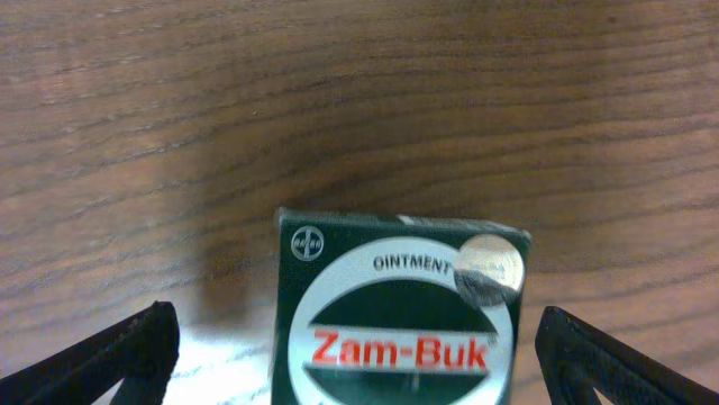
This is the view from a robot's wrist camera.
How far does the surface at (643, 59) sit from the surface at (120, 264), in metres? 0.17
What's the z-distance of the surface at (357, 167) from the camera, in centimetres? 11
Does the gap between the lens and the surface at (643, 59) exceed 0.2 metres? no
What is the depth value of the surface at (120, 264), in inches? 4
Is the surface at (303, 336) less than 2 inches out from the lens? no
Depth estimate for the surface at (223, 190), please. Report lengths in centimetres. 11
